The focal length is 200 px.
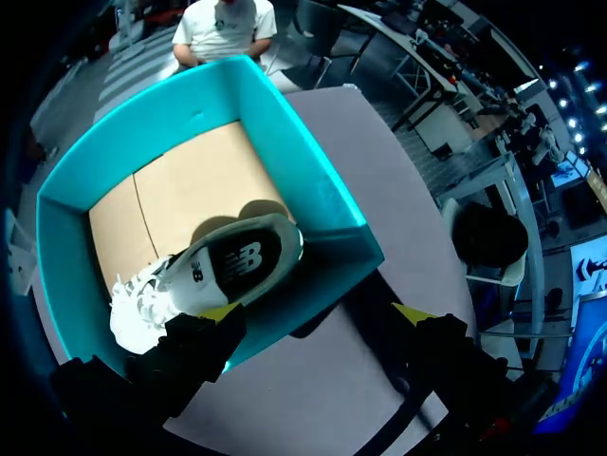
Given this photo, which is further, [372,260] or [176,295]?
[372,260]

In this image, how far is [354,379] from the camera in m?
0.28

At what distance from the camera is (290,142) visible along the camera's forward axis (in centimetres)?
19.2

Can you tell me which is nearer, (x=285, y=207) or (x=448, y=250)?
(x=285, y=207)

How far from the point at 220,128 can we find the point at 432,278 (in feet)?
1.64

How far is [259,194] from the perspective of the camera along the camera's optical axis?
28.3cm

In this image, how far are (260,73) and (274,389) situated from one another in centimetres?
42.9

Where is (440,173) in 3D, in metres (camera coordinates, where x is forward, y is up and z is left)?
(1.683, 0.610, -1.252)

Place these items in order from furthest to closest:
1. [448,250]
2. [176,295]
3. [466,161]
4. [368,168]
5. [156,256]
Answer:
[466,161], [448,250], [368,168], [156,256], [176,295]

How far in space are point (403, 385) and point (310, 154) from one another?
0.45 metres

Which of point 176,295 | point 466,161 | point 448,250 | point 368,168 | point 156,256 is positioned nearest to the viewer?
point 176,295

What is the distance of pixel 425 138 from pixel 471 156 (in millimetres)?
1243

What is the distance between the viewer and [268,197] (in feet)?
0.94

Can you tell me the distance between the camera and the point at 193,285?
0.14 m

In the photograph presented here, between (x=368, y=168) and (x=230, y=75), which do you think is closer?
(x=230, y=75)

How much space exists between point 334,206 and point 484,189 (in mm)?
3014

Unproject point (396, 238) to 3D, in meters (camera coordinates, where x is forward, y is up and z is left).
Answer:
(0.352, -0.010, -0.149)

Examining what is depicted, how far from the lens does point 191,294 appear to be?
13.2 centimetres

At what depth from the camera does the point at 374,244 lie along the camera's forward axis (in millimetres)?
172

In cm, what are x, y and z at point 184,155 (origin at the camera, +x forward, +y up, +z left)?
(25.1, 12.5, 21.2)

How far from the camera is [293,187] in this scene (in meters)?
0.24

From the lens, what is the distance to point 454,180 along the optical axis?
1.76 metres

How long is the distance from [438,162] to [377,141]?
5.962 ft
